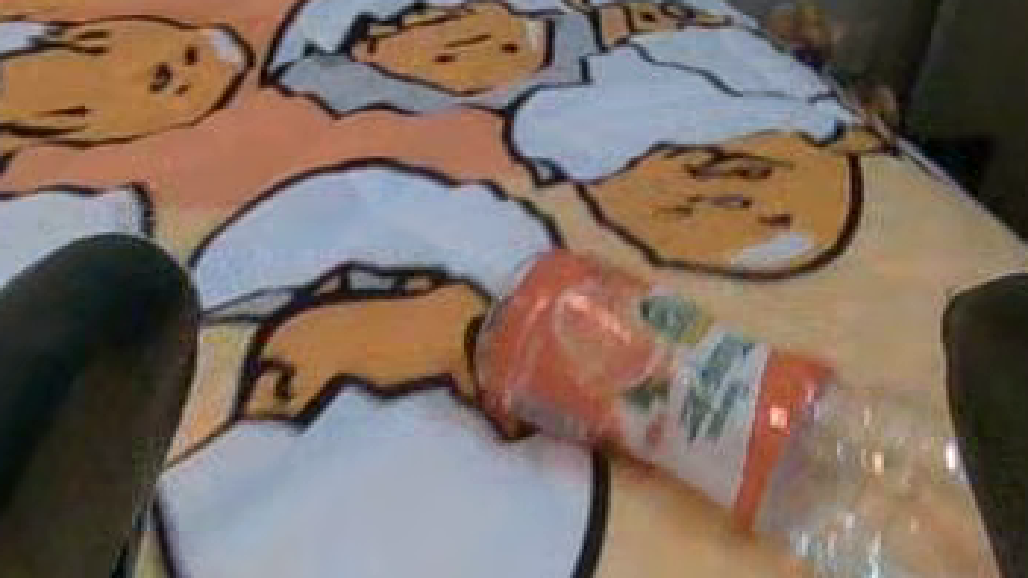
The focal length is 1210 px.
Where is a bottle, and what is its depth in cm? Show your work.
Location: (829, 467)
Edge pixels: (722, 505), (791, 356)
Apparent size = sqrt((791 - 722)^2 + (505 - 356)^2) = 164 px
Physical size ≈ 4.4 cm
Distance from the camera = focal length * physical size / apparent size = 1210 * 4.4 / 164 = 32.5 cm
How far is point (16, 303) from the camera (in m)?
0.09
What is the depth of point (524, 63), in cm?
59.1
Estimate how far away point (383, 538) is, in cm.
31.0
